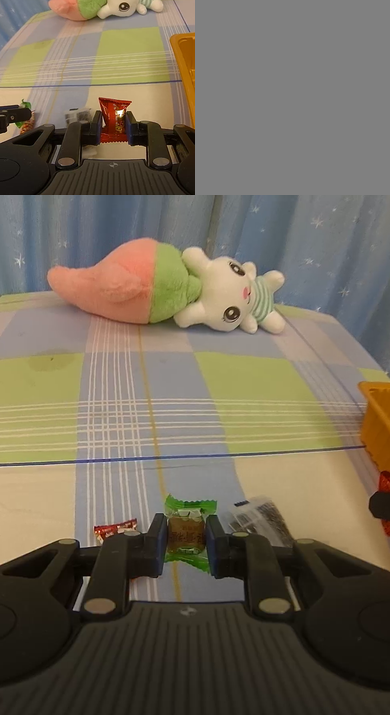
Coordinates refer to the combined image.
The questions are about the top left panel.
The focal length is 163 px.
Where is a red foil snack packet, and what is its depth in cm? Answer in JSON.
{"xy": [114, 117], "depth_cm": 14.1}
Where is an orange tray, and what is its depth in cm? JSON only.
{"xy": [183, 65], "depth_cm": 20.6}
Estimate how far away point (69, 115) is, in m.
0.250
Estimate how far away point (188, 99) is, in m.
0.173
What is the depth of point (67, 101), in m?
0.297
